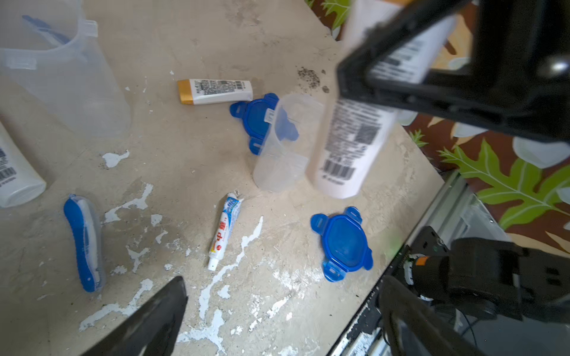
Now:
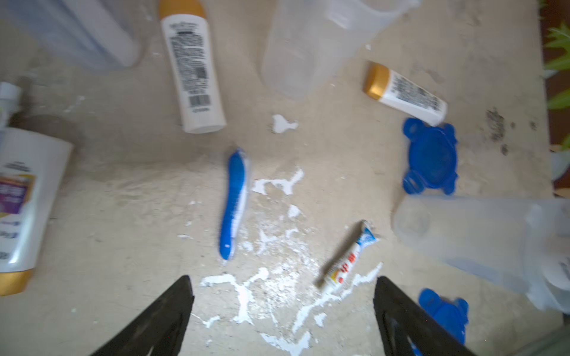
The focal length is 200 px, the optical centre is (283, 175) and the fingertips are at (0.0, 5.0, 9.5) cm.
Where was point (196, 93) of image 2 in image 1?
out of view
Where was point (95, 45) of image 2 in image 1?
out of view
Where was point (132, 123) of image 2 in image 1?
out of view
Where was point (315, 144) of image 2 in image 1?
[154, 159]
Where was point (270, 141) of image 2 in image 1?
[107, 176]
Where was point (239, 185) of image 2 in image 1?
[81, 224]
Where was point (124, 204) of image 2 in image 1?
out of view
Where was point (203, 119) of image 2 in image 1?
[12, 187]
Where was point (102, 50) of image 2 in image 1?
out of view
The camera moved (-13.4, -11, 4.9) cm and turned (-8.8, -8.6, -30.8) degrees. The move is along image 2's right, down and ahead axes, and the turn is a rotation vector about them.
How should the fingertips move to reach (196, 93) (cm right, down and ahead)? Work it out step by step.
Same point in image 1: out of view, so can't triangulate
Depth by eye ≈ 18.5 cm
Right of the camera ≈ -8.1 cm
Down from the camera ≈ -7.1 cm
Offset = (right, down, depth) - fingertips = (-8.1, -7.1, 18.5) - (0.0, 5.0, 9.5) = (-8.1, -12.1, 9.0) cm
If I closed now, would that point be between the fingertips? no
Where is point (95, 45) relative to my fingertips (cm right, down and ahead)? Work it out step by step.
Same point in image 1: out of view, so can't triangulate
Depth by eye ≈ 15.3 cm
Right of the camera ≈ -14.4 cm
Down from the camera ≈ -9.4 cm
Offset = (right, down, depth) - fingertips = (-14.4, -9.4, 15.3) - (0.0, 5.0, 9.5) = (-14.4, -14.4, 5.8) cm
If I closed now, would that point be between the fingertips? no
